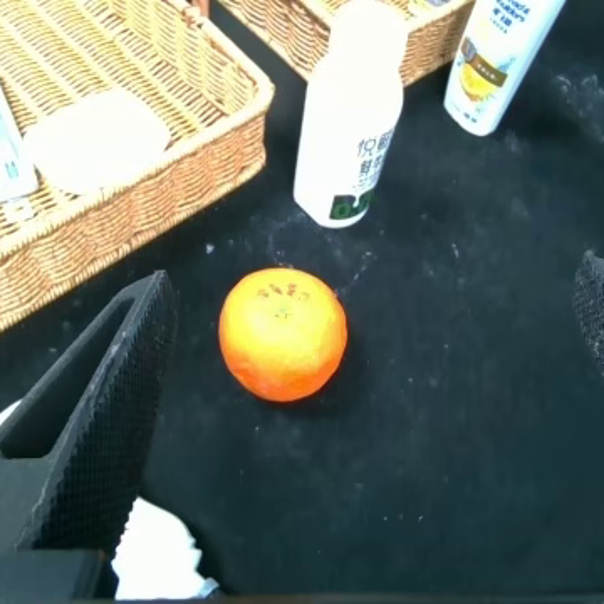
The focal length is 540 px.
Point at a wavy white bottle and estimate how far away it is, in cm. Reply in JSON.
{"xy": [353, 103], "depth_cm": 31.1}
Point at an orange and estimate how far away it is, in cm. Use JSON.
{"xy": [282, 328], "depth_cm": 28.0}
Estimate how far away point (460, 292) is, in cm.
38.7
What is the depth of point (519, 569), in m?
0.303
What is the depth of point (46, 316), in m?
0.335
